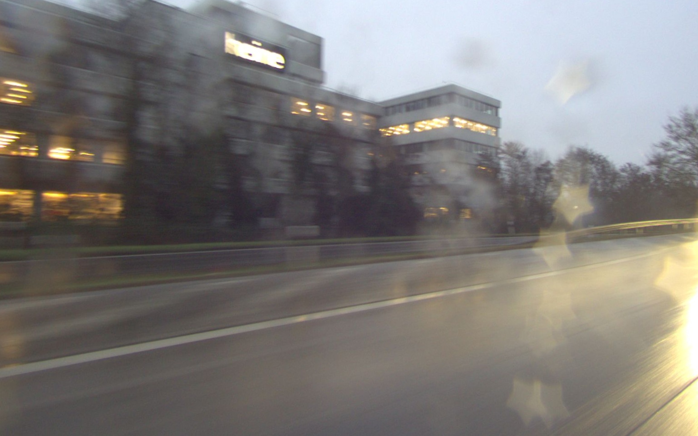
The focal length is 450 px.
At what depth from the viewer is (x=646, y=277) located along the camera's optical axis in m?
9.03

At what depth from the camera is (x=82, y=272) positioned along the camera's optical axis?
12.7 metres

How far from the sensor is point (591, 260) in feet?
38.1

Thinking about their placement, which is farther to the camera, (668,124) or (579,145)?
(579,145)

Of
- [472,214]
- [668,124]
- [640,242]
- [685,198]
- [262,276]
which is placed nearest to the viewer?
[262,276]

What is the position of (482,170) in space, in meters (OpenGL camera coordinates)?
(13.90, 4.71, -46.02)

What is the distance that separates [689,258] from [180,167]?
24443 mm

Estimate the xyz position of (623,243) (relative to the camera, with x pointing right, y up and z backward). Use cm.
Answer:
(1036, -95, -1658)

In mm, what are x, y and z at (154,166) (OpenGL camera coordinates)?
(-12394, 3190, -29555)

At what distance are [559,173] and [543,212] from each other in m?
7.35

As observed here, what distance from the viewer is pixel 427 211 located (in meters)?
40.1

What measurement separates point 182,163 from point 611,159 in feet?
192

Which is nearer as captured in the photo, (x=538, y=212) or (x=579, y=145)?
(x=538, y=212)

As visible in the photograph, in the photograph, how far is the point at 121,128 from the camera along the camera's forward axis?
24395mm

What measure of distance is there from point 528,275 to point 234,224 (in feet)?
76.8

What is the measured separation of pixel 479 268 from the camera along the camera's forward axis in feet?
33.8

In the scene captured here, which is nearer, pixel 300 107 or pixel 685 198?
pixel 300 107

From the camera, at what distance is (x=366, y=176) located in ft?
121

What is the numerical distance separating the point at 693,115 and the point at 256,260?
125 ft

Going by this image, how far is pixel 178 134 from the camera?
2570 centimetres

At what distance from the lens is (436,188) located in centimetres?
4042

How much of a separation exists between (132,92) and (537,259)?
2199cm

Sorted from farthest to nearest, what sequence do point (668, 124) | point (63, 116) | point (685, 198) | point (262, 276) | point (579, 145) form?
point (579, 145)
point (668, 124)
point (685, 198)
point (63, 116)
point (262, 276)
